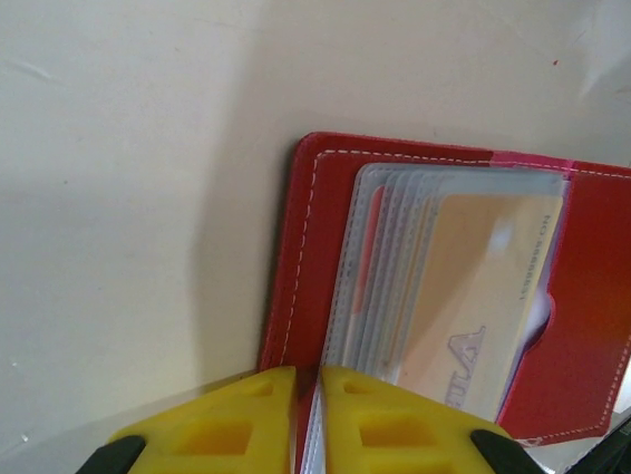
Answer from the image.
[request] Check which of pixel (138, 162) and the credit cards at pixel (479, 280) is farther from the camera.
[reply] That would be the credit cards at pixel (479, 280).
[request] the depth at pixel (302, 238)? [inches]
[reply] About 3.1 in.
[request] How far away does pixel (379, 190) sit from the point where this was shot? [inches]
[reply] The camera is 3.2 in from pixel (379, 190).
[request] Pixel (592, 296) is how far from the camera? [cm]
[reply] Approximately 15.1 cm.
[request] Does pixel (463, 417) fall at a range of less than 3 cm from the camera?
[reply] Nope.
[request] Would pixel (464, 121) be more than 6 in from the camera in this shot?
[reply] Nope.
